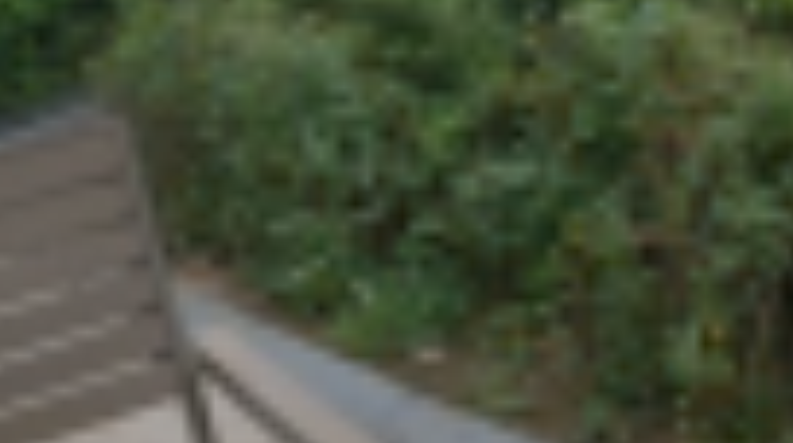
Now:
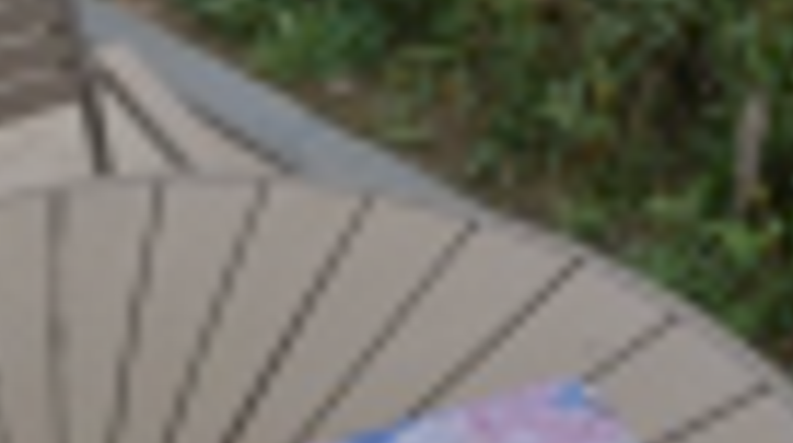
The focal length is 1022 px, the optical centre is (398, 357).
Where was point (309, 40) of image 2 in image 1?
[391, 310]
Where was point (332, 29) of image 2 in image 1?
[415, 295]
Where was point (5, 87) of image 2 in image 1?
[92, 384]
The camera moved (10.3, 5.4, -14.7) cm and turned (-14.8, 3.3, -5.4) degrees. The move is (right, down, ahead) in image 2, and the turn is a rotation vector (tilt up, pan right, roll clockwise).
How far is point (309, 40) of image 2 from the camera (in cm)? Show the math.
Same point in image 1: (391, 310)
Lens distortion: too large to triangulate
Depth by eye ≈ 239.1 cm
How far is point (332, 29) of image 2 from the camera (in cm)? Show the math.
Same point in image 1: (415, 295)
Lens distortion: too large to triangulate
Depth by eye ≈ 237.2 cm
